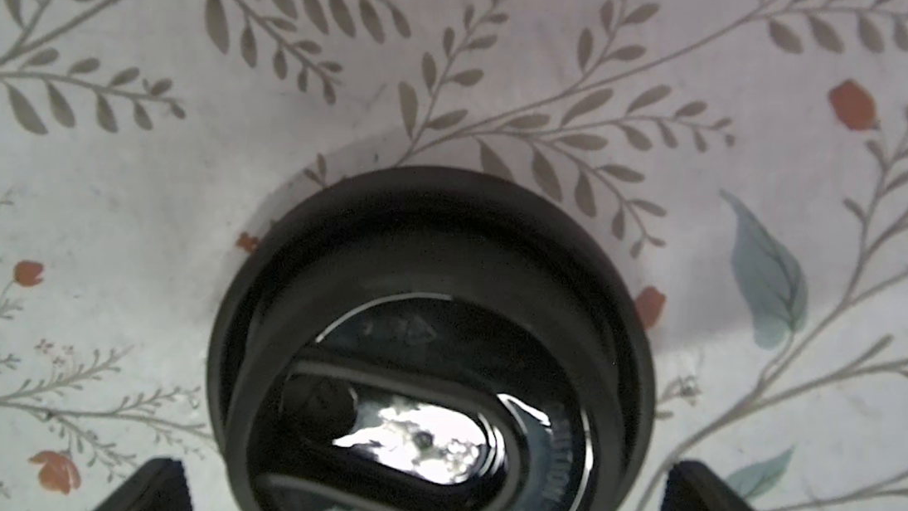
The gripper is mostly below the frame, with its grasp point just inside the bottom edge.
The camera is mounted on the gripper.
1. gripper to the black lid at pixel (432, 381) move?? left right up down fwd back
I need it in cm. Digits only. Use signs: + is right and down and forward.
0.1, -1.2, 1.2
